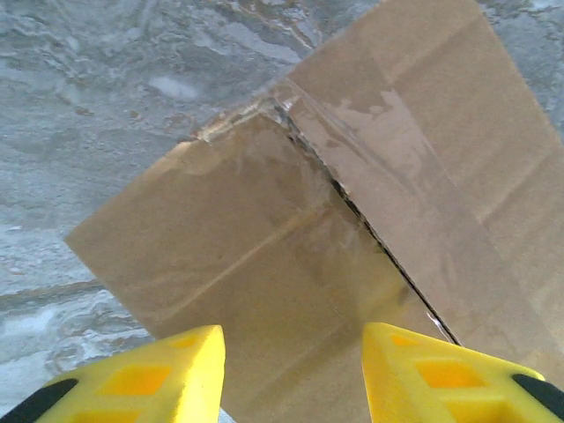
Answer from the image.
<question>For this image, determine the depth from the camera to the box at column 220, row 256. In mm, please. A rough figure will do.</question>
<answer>about 89 millimetres</answer>
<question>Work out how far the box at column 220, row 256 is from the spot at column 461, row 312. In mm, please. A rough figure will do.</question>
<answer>about 75 millimetres</answer>
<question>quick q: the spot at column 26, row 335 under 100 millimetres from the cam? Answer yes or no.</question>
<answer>no</answer>
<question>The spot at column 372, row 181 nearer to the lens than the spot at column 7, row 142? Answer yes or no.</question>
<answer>yes</answer>
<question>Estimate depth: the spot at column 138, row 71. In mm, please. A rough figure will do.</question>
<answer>about 240 millimetres</answer>
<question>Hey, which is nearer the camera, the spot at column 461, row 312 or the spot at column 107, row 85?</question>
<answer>the spot at column 461, row 312</answer>
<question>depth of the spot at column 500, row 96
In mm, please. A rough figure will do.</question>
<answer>about 105 millimetres</answer>
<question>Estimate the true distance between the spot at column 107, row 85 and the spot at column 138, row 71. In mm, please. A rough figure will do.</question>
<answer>about 24 millimetres</answer>
